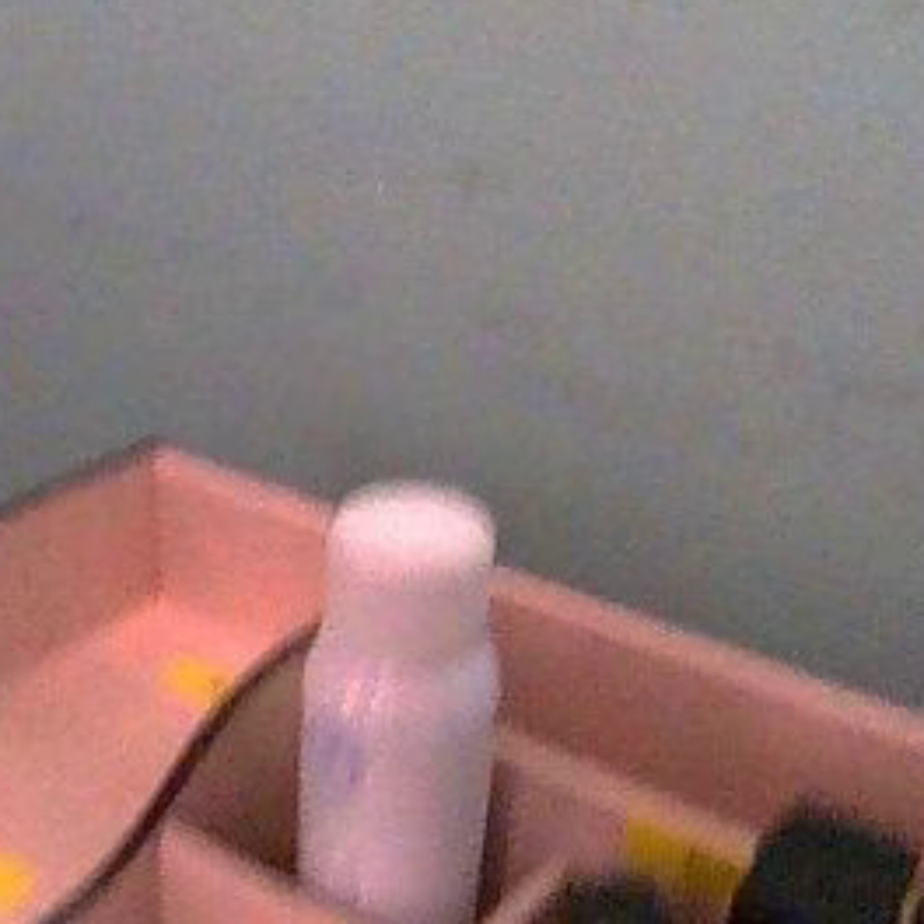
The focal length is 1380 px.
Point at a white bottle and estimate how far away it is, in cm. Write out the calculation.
Position in the image: (404, 670)
Opposite edges: (304, 708), (492, 727)
Size in the image = √((492 - 304)² + (727 - 708)²) = 189 px
Physical size ≈ 4.1 cm
Distance from the camera = focal length × physical size / size in the image = 1380 × 4.1 / 189 = 29.9 cm
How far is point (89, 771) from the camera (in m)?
0.394
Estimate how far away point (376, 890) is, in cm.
31.6
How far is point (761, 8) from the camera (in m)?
0.357
